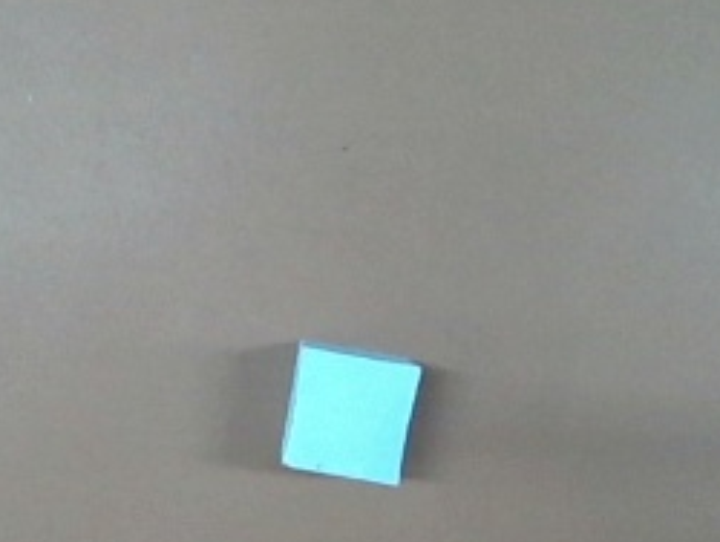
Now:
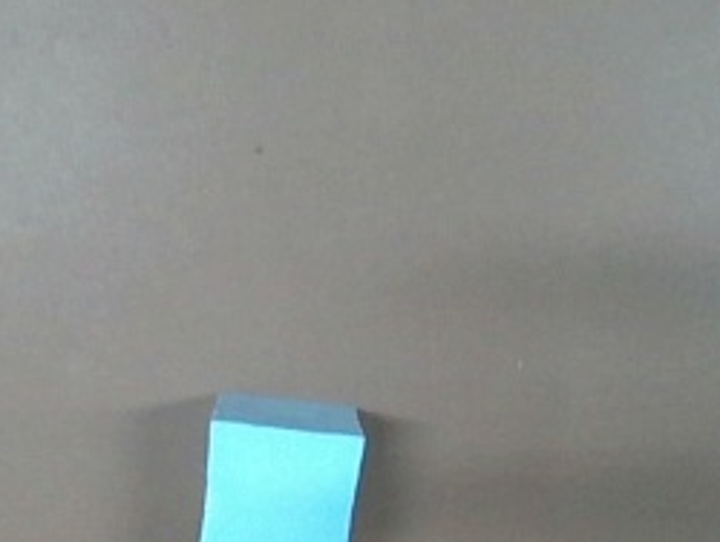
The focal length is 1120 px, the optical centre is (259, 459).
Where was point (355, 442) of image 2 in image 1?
[415, 371]
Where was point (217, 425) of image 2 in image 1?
[304, 350]
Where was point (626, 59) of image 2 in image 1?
[633, 92]
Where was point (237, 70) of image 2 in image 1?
[331, 85]
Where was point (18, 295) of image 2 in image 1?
[145, 252]
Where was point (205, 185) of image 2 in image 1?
[301, 173]
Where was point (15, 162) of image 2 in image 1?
[152, 147]
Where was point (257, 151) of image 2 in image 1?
[343, 148]
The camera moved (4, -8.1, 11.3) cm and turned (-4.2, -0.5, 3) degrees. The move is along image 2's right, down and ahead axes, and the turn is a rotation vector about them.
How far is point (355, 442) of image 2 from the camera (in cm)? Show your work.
Match in image 1: (415, 371)
Lens distortion: small
Without the rotation = (415, 371) rotated by (4.2, 0.5, -3) degrees = (419, 279)
Disparity in y = 279 - 442 = -163 px
Pixels from centre = 279 - 459 = -180 px
Depth = (focal length * move down - pixels from centre * move ahead) / disparity = (1120 * (-8.1) - (-180) * 11.3) / (-163) = (-9072 - (-2034)) / (-163) = -7038 / (-163) = 43.2 cm
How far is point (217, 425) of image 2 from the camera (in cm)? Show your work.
Match in image 1: (304, 350)
Lens distortion: small
Without the rotation = (304, 350) rotated by (4.2, 0.5, -3) degrees = (306, 264)
Disparity in y = 264 - 425 = -161 px
Pixels from centre = 264 - 459 = -195 px
Depth = (focal length * move down - pixels from centre * move ahead) / disparity = (1120 * (-8.1) - (-195) * 11.3) / (-161) = (-9072 - (-2203.5)) / (-161) = -6868.5 / (-161) = 42.7 cm
